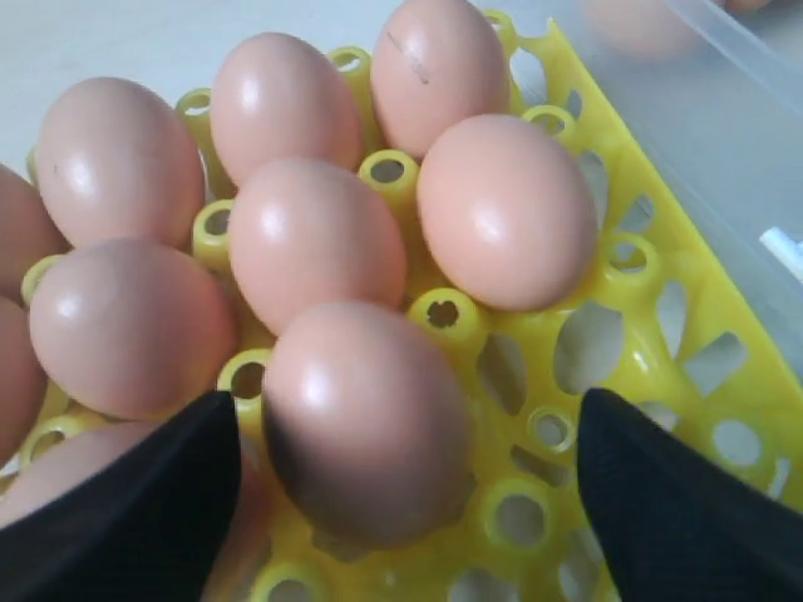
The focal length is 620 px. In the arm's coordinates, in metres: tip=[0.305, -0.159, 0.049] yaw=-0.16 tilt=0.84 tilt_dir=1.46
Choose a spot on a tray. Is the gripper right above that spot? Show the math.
Tray: pixel (653, 340)
Where the gripper would land: (407, 437)
Gap right in the image ≈ 0.058 m
Gap up in the image ≈ 0.029 m
Image right, in the arm's axes = (cos(yaw), sin(yaw)) = (cos(-0.16), sin(-0.16)) = (0.987, -0.159)
Image up, in the arm's axes = (-sin(yaw), cos(yaw)) = (0.159, 0.987)
Move = gap right × image right + gap up × image up = 0.058 × (0.987, -0.159) + 0.029 × (0.159, 0.987) = (0.062, 0.019) m
New position = tip + move = (0.305, -0.159) + (0.062, 0.019) = (0.367, -0.140) m
Distance to move = √(0.062² + 0.019²) = 0.065 m
Lined up (within 0.02 m)? 0.065 ≥ 0.02, so no
